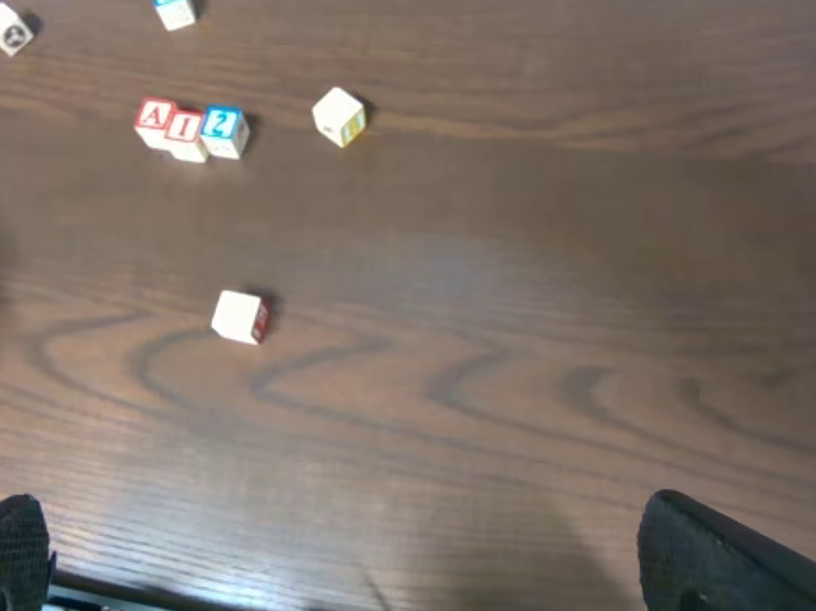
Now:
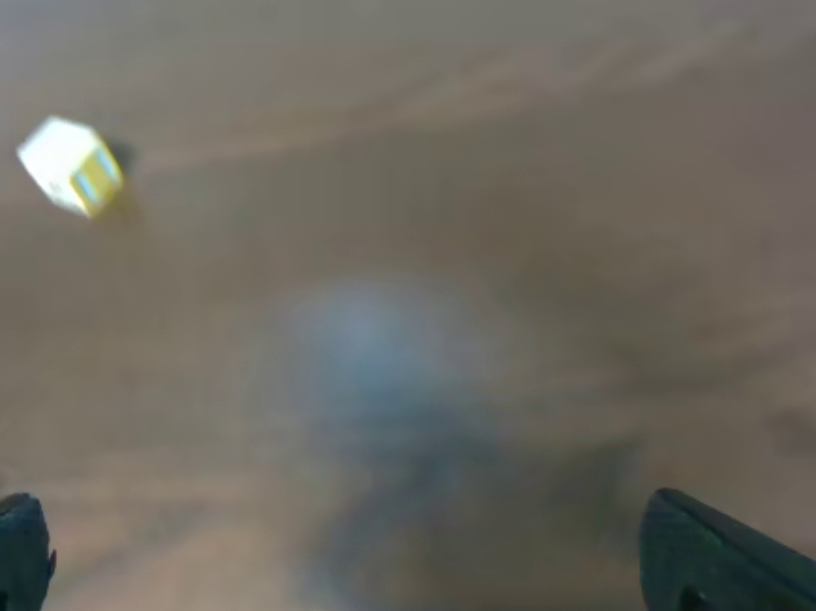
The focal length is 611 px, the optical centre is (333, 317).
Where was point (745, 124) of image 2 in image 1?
[762, 207]
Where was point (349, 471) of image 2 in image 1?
[464, 344]
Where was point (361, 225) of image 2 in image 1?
[505, 207]
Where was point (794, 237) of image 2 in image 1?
[748, 288]
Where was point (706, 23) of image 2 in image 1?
[781, 119]
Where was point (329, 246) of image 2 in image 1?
[484, 215]
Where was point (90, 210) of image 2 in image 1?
[343, 144]
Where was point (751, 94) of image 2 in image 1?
[778, 186]
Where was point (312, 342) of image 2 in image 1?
[461, 271]
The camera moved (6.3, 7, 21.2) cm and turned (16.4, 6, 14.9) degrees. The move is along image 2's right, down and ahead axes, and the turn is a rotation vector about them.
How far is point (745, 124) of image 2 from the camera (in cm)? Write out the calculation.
In image 1: (762, 207)
Lens distortion: small
Without the rotation = (762, 207) rotated by (-16.4, -6, -14.9) degrees = (645, 294)
Disparity in y = 294 − 124 = 170 px
Pixels from centre = 294 − 317 = -23 px
Depth = (focal length × move down − pixels from centre × move ahead) ÷ disparity = (611 × 7 − (-23) × 21.2) ÷ 170 = (4277 − (-487.6)) ÷ 170 = 4764.6 ÷ 170 = 28.0 cm
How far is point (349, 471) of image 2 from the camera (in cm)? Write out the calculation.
In image 1: (464, 344)
Lens distortion: small
Without the rotation = (464, 344) rotated by (-16.4, -6, -14.9) degrees = (429, 494)
Disparity in x = 429 − 349 = 80 px
Pixels from centre = 429 − 333 = 96 px
Depth = (focal length × move right − pixels from centre × move ahead) ÷ disparity = (611 × 6.3 − 96 × 21.2) ÷ 80 = (3849.3 − 2035.2) ÷ 80 = 1814.1 ÷ 80 = 22.7 cm
